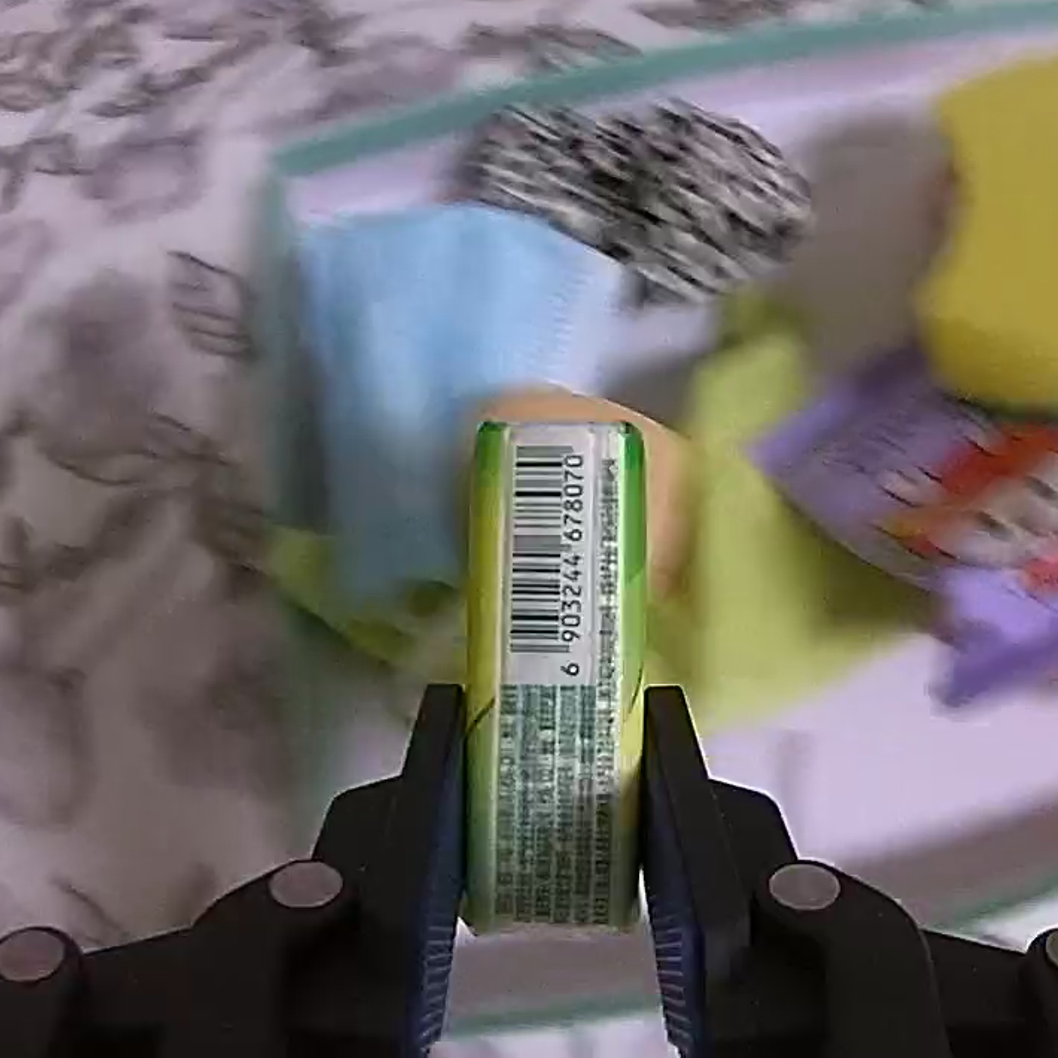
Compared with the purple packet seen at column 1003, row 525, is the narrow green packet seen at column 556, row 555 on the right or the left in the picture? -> left
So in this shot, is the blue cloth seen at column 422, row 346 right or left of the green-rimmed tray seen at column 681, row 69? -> left
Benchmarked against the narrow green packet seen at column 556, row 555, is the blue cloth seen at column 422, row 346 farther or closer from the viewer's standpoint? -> farther
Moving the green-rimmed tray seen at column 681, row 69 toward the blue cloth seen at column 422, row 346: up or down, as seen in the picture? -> down
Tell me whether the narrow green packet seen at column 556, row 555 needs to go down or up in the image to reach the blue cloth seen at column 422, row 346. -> up
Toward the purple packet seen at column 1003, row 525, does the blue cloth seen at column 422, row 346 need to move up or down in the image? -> down
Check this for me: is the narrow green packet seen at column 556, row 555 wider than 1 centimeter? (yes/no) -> yes
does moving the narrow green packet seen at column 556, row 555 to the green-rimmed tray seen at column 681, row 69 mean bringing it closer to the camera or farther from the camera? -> farther
